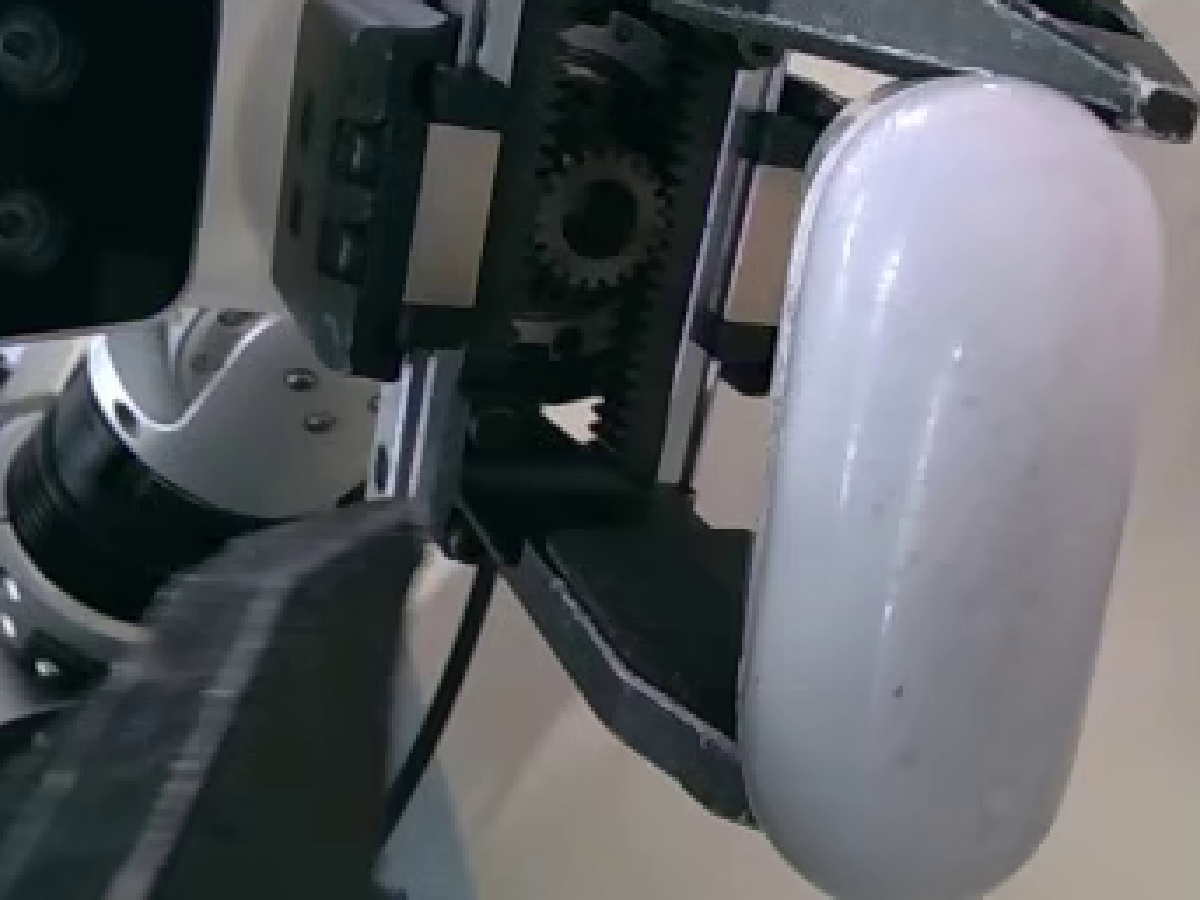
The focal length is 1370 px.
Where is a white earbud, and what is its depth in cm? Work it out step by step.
Position in the image: (974, 309)
Endpoints: (771, 469), (1121, 522)
Size in the image = sqrt((1121 - 771)^2 + (522 - 469)^2) = 354 px
Real size ≈ 2.3 cm
Depth = focal length * real size / size in the image = 1370 * 2.3 / 354 = 8.9 cm
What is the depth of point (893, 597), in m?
0.084
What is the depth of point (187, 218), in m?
0.144
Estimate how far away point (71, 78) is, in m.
0.131
